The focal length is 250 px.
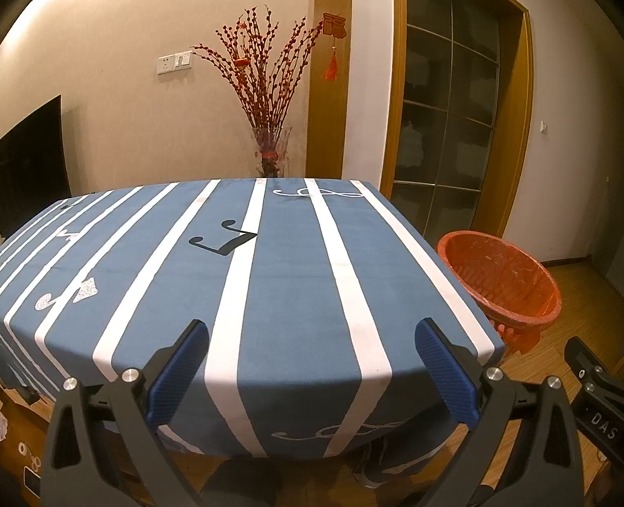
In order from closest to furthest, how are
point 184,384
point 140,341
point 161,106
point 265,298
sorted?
1. point 184,384
2. point 140,341
3. point 265,298
4. point 161,106

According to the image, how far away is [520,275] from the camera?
0.41 meters

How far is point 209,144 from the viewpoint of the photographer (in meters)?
0.96

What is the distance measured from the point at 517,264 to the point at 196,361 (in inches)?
23.65

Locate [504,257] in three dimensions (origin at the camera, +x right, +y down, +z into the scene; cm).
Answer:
(43.3, 0.8, 44.4)

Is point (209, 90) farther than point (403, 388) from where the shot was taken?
Yes

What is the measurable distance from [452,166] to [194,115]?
153.0 cm

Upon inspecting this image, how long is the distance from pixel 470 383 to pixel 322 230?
1.186 ft

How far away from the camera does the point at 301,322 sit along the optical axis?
0.24 m

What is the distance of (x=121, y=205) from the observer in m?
0.50

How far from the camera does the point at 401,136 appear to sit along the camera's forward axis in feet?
4.21

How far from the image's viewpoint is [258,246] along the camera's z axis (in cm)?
35.9

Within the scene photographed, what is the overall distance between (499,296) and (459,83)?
1.41 metres

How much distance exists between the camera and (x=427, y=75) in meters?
1.08

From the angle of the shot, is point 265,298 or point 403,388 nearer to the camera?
point 403,388

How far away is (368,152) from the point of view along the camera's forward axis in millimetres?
1051

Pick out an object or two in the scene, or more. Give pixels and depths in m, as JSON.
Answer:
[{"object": "blue striped tablecloth", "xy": [294, 305], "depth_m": 0.261}]

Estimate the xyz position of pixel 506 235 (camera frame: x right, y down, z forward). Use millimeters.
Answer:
(1414, -134, 1423)
